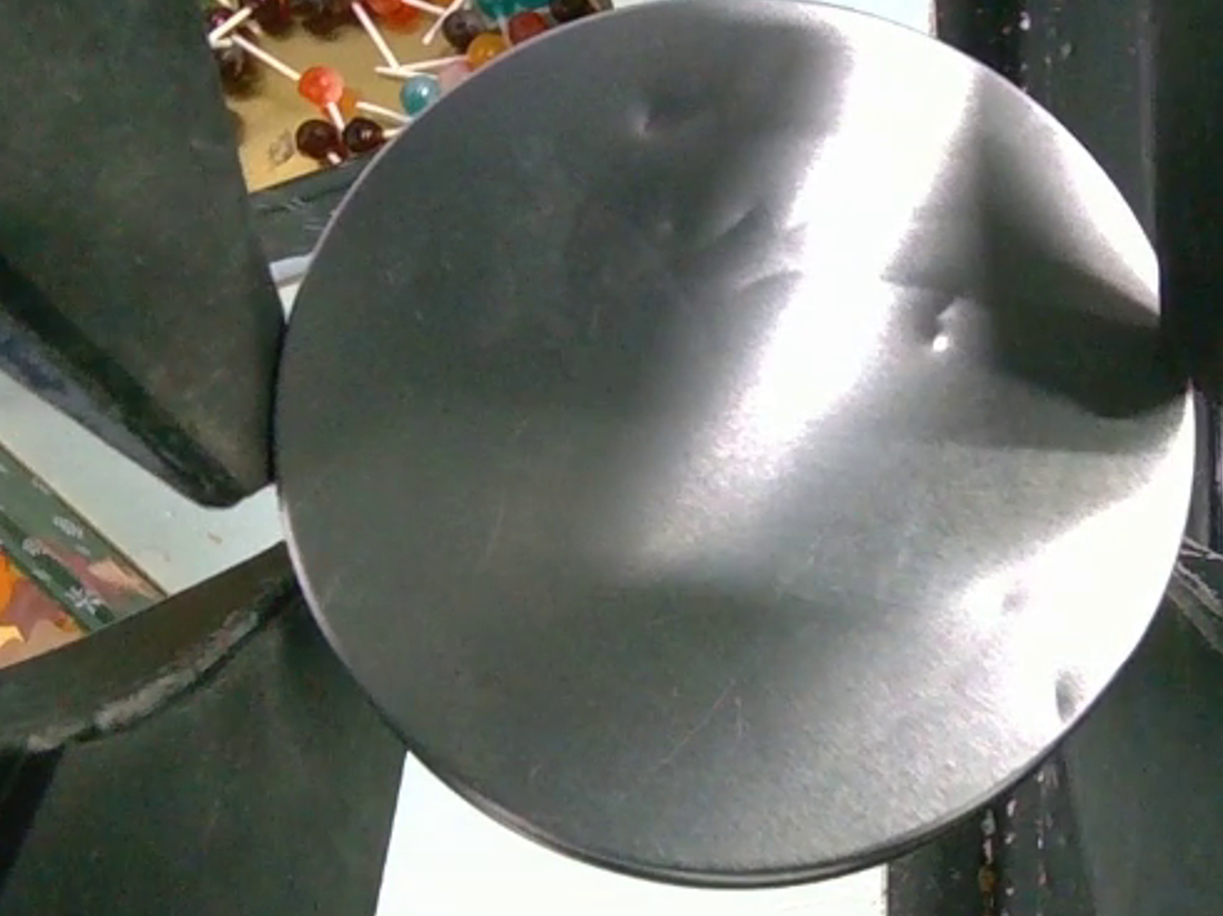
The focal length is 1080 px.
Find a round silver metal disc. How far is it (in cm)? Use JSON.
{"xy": [735, 415], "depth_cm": 9.4}
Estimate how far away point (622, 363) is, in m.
0.096
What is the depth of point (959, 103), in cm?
10.5
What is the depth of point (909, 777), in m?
0.086
